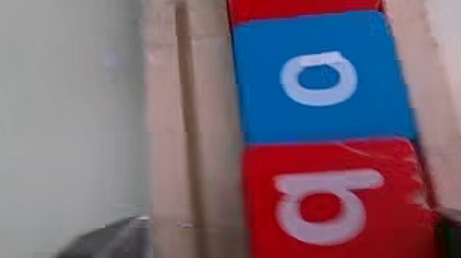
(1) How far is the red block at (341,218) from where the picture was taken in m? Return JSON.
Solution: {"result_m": 0.098}
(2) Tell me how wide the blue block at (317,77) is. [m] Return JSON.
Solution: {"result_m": 0.031}
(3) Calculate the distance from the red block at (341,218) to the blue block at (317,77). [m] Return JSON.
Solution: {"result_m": 0.031}
